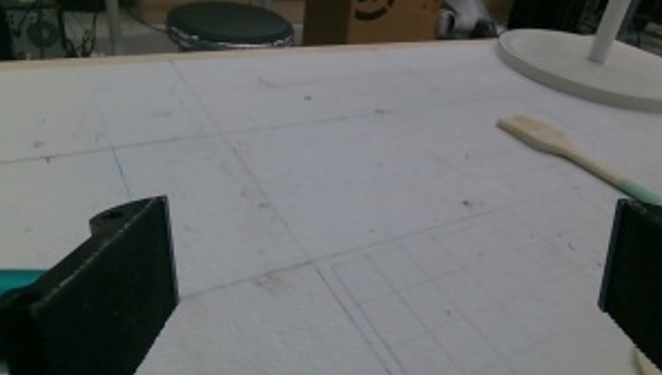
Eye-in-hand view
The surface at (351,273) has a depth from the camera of 218 mm.
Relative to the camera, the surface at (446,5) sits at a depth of 2398 mm.
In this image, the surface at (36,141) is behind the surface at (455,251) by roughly 39 mm.
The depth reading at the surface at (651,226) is 80 mm.
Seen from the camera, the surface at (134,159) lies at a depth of 274 mm.
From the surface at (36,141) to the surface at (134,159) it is 59 mm.
